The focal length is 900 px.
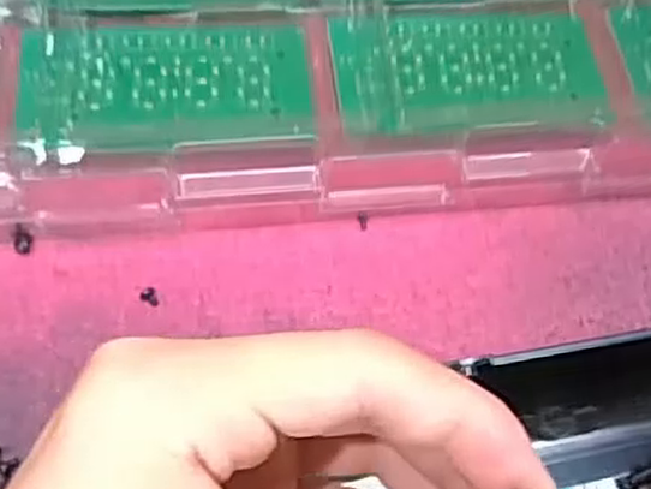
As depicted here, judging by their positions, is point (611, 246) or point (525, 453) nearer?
point (525, 453)

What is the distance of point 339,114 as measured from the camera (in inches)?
13.21

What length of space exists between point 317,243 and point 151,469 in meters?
0.178

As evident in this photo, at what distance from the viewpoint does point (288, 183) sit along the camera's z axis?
0.326 metres

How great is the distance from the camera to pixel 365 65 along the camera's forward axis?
0.348m

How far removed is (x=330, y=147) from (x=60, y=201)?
0.097m

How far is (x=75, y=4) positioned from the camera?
0.356 m

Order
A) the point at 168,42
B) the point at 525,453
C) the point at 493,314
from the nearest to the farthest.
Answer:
1. the point at 525,453
2. the point at 493,314
3. the point at 168,42

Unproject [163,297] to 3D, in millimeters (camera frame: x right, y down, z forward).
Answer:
(-55, 18, 308)

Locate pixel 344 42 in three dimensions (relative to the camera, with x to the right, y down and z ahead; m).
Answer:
(0.008, -0.079, 0.354)

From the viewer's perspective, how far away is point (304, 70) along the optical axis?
0.348 meters

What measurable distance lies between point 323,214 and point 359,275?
0.026m

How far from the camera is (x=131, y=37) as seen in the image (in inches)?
13.81

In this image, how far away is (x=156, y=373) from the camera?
0.503 ft

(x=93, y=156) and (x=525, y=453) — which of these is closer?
(x=525, y=453)

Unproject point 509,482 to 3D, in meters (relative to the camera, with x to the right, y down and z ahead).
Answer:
(0.033, 0.043, 0.160)

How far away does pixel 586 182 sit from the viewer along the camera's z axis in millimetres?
335

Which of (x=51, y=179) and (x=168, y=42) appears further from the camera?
(x=168, y=42)

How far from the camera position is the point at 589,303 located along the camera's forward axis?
31.5cm

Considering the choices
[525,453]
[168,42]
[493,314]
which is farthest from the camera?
[168,42]

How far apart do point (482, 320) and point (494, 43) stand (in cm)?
11.8

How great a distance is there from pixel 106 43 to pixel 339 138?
0.321ft

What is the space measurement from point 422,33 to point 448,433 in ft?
0.756
